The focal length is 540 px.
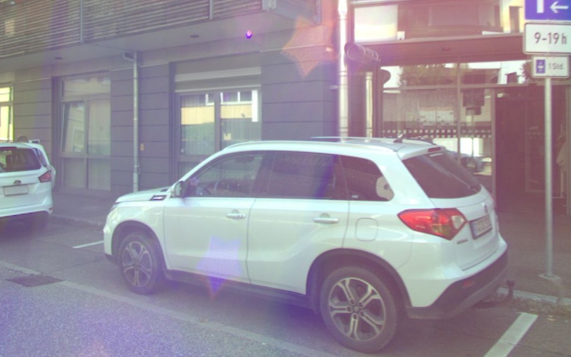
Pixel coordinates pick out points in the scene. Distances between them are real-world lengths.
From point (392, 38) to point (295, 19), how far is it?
185cm

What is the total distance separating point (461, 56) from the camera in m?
10.7

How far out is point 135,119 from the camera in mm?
11454

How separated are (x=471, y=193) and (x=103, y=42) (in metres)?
7.78

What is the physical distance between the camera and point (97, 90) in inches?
518

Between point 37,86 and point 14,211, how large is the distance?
6.69 m

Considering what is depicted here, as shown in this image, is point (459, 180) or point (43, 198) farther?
point (43, 198)

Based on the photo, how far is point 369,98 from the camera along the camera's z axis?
398 inches

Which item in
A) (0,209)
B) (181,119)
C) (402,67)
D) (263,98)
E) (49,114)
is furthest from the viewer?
(49,114)

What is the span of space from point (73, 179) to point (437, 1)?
9.68 meters

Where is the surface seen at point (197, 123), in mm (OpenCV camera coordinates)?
(-1880, -1132, 11439)

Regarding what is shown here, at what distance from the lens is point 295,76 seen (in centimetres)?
948

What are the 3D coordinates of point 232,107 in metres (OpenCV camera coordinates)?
(-1.08, -1.41, 10.93)

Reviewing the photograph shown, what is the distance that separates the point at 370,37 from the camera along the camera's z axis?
9634 mm

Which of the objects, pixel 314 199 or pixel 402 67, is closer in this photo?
pixel 314 199

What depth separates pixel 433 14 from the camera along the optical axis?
937 cm

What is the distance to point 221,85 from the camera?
1055 cm

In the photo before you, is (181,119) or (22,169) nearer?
(22,169)

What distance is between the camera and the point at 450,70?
12.4 m

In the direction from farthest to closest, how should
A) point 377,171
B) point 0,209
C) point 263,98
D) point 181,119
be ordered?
point 181,119, point 263,98, point 0,209, point 377,171

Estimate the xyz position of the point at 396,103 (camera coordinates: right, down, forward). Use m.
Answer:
(2.47, -1.67, 12.70)

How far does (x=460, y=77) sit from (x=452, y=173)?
8.70 m

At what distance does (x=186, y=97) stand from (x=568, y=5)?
7082 mm
